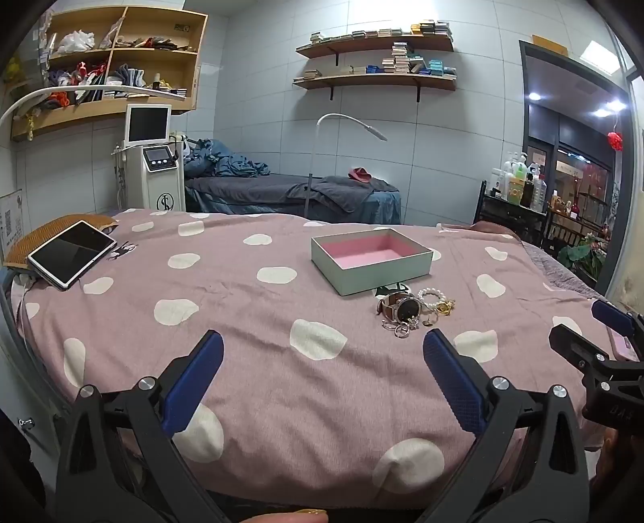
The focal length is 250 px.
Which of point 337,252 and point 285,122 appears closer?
point 337,252

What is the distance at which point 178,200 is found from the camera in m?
1.39

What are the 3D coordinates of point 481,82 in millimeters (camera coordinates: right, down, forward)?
(1018, -1131, 1017)

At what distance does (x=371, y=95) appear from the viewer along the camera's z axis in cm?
148.0

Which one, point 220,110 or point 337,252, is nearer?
point 337,252

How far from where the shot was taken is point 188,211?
174.3 centimetres

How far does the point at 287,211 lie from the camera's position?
4.125 ft

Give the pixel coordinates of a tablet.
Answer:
(73,254)

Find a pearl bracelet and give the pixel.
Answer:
[432,298]

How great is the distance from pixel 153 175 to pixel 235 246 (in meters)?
1.11

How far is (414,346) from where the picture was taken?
273 millimetres

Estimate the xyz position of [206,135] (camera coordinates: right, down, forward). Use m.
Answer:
(-1.391, -1.501, 2.495)

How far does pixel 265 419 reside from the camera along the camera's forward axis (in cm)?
18.7

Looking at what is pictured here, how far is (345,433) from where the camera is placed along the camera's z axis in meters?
0.18

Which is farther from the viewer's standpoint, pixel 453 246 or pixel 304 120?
pixel 304 120

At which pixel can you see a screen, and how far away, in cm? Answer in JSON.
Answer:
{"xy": [159, 154], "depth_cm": 119.4}

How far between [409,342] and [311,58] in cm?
225.5

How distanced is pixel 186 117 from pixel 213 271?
108.54 inches

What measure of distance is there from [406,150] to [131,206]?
1.83 meters

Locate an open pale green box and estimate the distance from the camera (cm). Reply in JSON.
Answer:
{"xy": [378, 274], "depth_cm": 41.0}

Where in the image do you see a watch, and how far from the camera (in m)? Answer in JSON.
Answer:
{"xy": [407, 309], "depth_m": 0.322}

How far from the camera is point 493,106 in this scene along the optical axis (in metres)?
1.04
